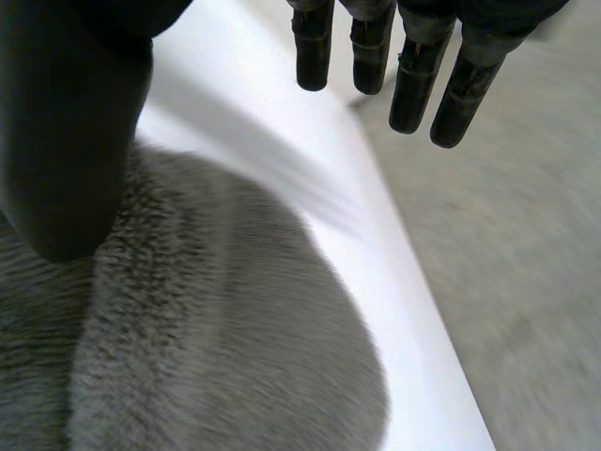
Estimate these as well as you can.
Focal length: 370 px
The depth of point <435, 192> is 713 millimeters.
In the real scene, point <408, 396> and point <416, 355> are separated by 81 millimeters, point to point.
The distance between the camera and point <315, 107> comes out to 669 millimeters.
Point <416, 217> has a depth from the camera of 722 millimeters.
